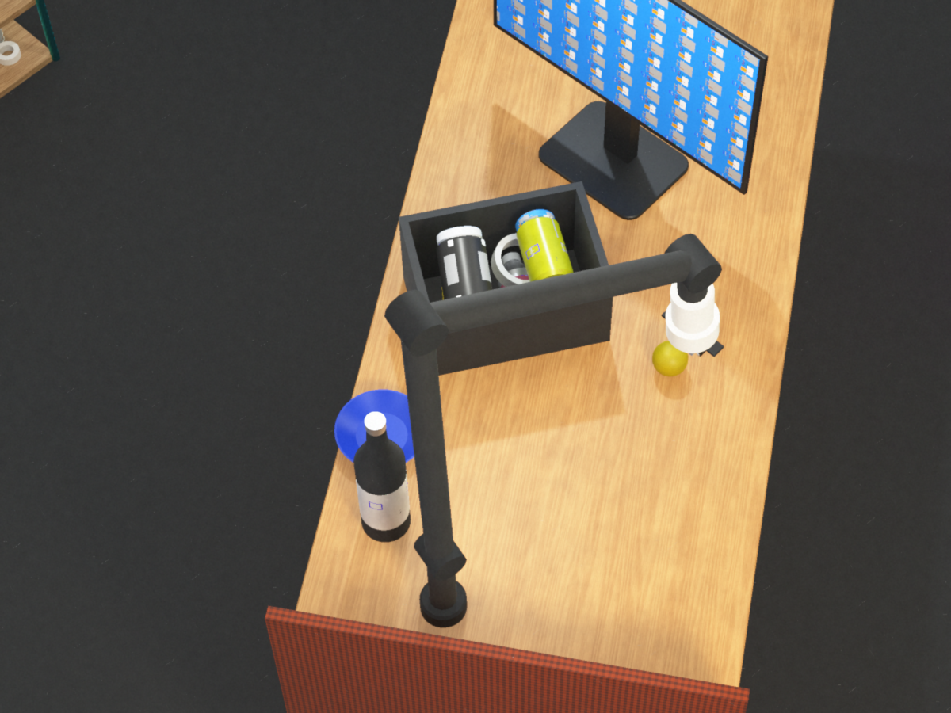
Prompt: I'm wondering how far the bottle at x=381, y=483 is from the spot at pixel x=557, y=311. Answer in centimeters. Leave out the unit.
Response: 44

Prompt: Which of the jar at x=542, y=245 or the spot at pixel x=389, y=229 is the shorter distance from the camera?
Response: jar at x=542, y=245

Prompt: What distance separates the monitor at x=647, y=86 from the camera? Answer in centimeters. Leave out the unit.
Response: 336

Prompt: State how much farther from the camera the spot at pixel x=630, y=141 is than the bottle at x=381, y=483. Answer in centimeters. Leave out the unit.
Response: 47

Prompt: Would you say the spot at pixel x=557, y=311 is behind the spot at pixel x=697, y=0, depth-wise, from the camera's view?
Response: no

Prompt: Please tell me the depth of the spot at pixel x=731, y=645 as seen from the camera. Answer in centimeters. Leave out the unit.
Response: 311

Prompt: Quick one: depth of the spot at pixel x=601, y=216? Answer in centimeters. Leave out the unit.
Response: 354

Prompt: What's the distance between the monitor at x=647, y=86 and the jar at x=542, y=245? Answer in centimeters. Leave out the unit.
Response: 31

